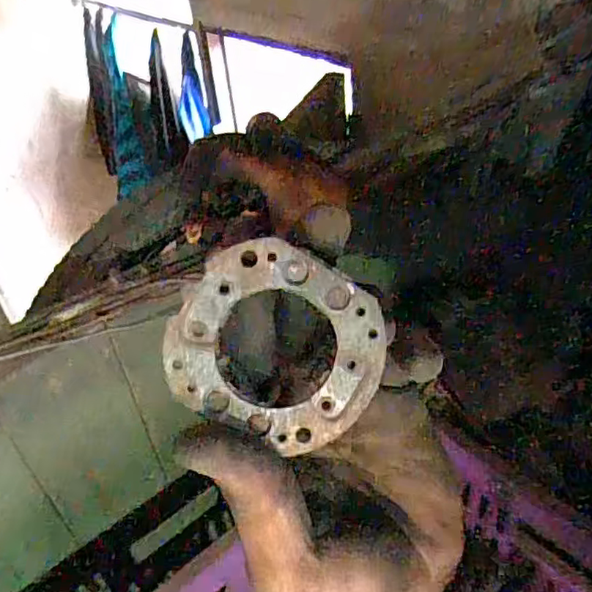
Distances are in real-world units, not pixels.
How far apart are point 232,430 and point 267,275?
0.171ft

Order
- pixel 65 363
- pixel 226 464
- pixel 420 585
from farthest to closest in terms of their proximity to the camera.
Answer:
pixel 65 363 > pixel 420 585 > pixel 226 464

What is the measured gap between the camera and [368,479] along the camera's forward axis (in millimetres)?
227

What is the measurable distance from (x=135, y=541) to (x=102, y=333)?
9.58 inches

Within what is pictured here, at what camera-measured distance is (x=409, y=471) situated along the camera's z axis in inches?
9.05

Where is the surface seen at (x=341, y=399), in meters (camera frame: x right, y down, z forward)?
(0.015, 0.034, 0.194)

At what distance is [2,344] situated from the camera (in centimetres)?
39.8

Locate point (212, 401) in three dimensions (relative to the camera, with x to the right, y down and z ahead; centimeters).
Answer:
(-2.7, 3.4, 18.9)

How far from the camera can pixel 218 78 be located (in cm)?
268.5

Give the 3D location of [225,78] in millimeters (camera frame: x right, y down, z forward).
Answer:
(-321, -991, 2659)

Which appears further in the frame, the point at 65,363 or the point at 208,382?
the point at 65,363

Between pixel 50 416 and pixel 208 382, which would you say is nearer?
pixel 208 382

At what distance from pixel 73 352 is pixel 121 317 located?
4.1cm

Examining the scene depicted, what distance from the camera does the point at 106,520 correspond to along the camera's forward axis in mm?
509

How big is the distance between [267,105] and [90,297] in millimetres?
2422

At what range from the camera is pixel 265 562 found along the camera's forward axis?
0.619 feet

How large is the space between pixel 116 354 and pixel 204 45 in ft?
7.899

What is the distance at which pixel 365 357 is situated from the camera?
0.631ft

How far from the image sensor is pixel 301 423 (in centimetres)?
19.2

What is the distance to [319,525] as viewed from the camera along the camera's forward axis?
200mm

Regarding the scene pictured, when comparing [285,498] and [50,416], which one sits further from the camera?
[50,416]

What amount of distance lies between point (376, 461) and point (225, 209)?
0.929 ft

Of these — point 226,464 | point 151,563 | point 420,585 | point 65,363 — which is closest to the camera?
point 226,464
